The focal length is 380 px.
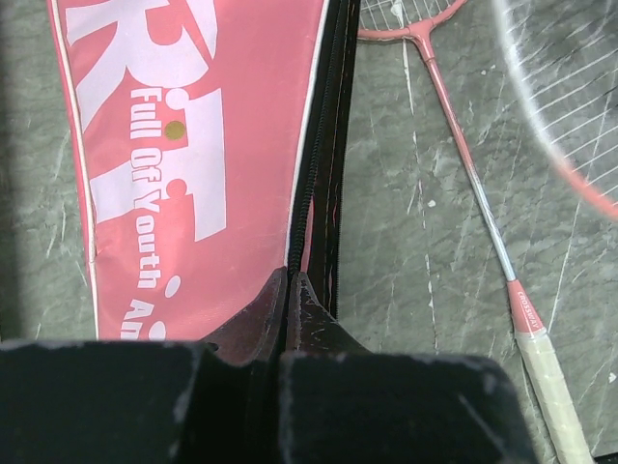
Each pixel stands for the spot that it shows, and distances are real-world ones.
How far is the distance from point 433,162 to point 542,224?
11.8cm

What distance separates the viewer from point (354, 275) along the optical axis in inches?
12.15

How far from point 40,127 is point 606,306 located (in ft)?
1.636

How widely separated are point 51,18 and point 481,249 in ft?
1.222

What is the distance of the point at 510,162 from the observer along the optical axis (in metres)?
0.327

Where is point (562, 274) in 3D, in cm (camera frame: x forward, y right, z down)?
(33.9, 23.1, 3.6)

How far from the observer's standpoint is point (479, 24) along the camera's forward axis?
1.045ft

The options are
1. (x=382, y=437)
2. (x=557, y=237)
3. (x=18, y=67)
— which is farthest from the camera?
(x=557, y=237)

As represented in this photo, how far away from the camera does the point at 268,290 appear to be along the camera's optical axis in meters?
0.118

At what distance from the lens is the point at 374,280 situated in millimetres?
311

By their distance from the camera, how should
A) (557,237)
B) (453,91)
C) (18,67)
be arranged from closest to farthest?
(18,67)
(453,91)
(557,237)

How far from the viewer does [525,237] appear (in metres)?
0.332

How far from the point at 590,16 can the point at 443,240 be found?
0.795 feet

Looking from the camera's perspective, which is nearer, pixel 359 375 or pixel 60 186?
pixel 359 375

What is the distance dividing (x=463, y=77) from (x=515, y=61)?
51mm

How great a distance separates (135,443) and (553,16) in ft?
1.416

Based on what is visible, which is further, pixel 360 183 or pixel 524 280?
pixel 524 280

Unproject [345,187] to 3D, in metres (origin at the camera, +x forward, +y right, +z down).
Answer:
(0.304, 0.030, -0.038)

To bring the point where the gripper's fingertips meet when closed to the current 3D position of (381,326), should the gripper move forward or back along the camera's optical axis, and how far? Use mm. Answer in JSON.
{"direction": "forward", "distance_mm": 164}

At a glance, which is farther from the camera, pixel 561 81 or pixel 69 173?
pixel 561 81

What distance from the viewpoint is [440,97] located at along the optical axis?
31.2 cm

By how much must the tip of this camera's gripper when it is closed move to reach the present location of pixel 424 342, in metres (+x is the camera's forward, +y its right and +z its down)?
(0.171, 0.105, 0.074)

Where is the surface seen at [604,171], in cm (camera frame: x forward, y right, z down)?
(34.3, 27.3, -5.8)

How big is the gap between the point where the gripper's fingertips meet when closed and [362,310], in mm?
175

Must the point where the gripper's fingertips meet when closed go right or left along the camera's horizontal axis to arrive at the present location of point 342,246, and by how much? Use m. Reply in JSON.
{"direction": "right", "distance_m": 0.034}

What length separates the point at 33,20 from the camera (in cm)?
26.5

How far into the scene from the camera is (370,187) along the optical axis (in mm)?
308
